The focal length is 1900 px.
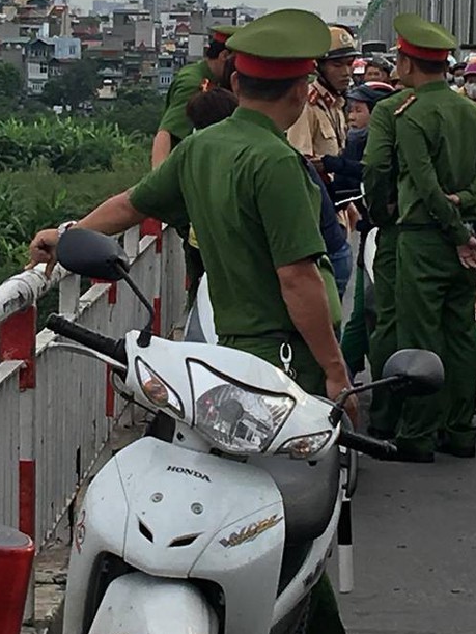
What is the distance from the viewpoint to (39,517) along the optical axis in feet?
19.2

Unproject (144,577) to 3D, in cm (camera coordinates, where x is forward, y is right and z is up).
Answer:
(397, -19, -54)

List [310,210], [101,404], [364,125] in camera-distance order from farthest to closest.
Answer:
[364,125] > [101,404] > [310,210]

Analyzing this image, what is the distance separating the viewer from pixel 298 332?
4954mm

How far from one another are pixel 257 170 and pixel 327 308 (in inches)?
15.7

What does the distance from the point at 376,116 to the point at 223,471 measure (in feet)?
16.0

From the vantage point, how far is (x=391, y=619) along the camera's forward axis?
643cm

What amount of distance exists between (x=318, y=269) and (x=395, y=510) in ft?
10.7

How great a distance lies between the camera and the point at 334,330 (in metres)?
5.04

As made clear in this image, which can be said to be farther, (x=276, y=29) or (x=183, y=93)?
(x=183, y=93)

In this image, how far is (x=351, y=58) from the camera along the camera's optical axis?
8.97 m

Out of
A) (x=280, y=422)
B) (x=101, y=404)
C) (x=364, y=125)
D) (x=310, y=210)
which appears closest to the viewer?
(x=280, y=422)

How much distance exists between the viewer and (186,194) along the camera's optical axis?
196 inches

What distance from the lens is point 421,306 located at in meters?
8.76

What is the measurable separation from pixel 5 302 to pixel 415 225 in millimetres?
4144

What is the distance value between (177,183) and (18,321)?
649 millimetres

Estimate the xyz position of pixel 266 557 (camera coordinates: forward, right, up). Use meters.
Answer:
(4.10, 0.06, -0.52)

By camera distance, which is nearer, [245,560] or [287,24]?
[245,560]

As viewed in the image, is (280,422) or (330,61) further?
(330,61)

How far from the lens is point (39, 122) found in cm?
6323

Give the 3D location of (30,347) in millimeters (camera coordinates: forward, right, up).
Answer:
(5399, -591, -86)

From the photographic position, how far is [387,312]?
9.15 metres

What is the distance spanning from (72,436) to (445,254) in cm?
268
